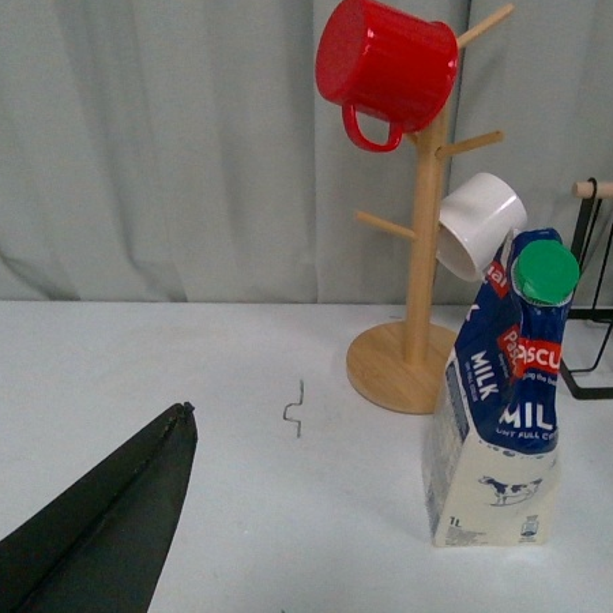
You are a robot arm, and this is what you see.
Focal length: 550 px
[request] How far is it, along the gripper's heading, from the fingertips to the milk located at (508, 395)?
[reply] about 0.138m
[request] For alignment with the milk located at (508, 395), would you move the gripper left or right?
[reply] right
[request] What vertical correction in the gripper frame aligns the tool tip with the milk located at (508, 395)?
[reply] down: 0.115m
